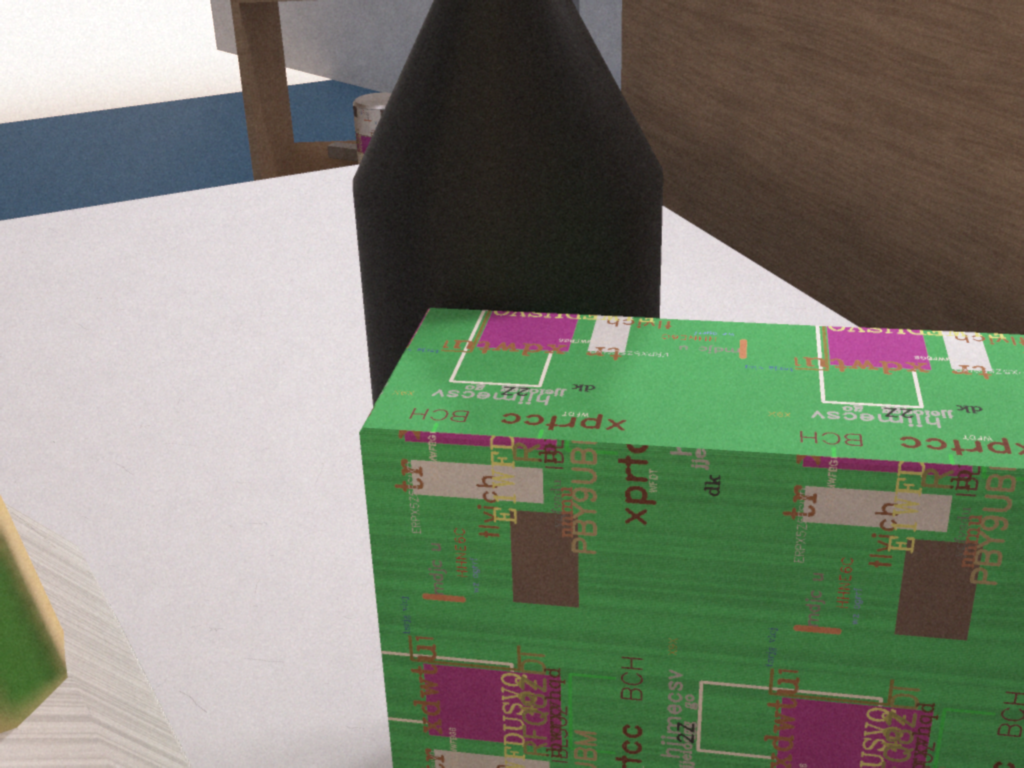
Q: How far does the camera sit from pixel 938,725 in cm? Digits only.
A: 28.3
Q: What is the depth value of pixel 667,391 in cm? Digits only.
A: 28.4
Q: Guess how far pixel 695,663 is from the lens. (in cm) Digits only.
A: 28.7
Q: Identify the one closer to the camera: pixel 348,226 or pixel 403,207.
A: pixel 403,207
Q: Is pixel 711,610 or is pixel 380,750 the farther one from the camera?
A: pixel 380,750
Q: how far away is pixel 667,391 from pixel 403,207
(in cm) Digits only.
A: 9.2
Q: What's the spatial distance between pixel 348,226 and pixel 938,725 in cm? Digits only.
A: 76.5
